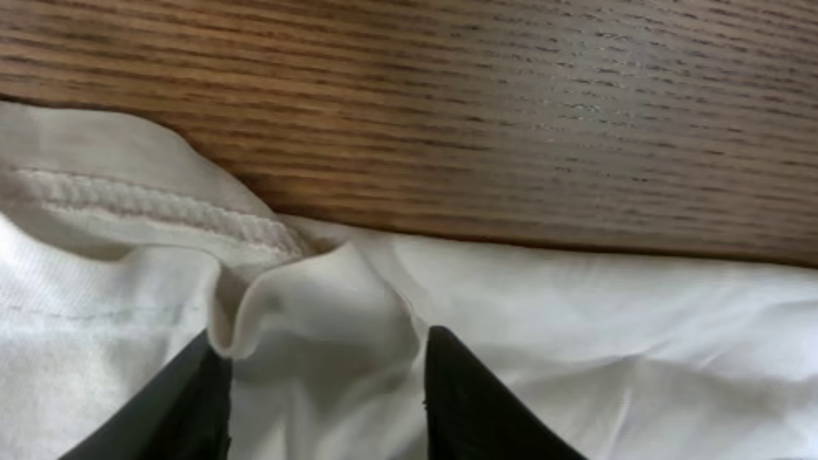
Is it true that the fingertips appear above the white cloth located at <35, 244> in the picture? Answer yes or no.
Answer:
No.
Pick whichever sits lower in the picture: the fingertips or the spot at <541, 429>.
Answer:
The spot at <541, 429>.
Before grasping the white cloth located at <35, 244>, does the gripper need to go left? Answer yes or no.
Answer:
Yes.
